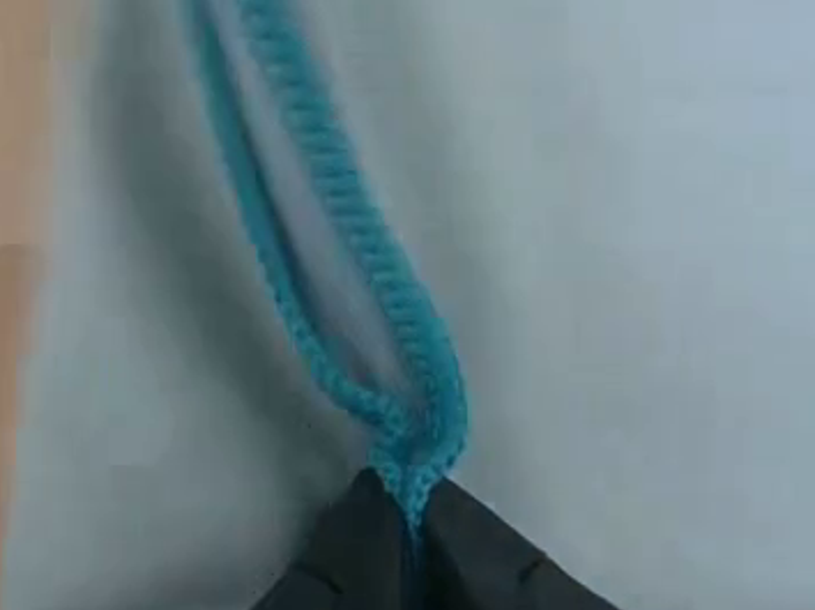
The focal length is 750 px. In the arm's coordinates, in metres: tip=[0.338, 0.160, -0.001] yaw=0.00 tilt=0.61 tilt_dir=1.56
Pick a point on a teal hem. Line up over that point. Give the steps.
Teal hem: pixel (408, 420)
Where the gripper would land: (377, 503)
Offset right in the picture ≈ 0.005 m
Offset up in the picture ≈ 0.014 m
Picture right, in the arm's axes = (cos(yaw), sin(yaw)) = (cos(0.00), sin(0.00)) = (1.000, 0.000)
Picture up, in the arm's axes = (-sin(yaw), cos(yaw)) = (0.000, 1.000)
Move = offset right × picture right + offset up × picture up = 0.005 × (1.000, 0.000) + 0.014 × (0.000, 1.000) = (0.005, 0.014) m
New position = tip + move = (0.338, 0.160) + (0.005, 0.014) = (0.343, 0.174) m
Length of the move = √(0.005² + 0.014²) = 0.015 m
Lined up to begin with (within 0.02 m)? 0.015 < 0.02, so yes
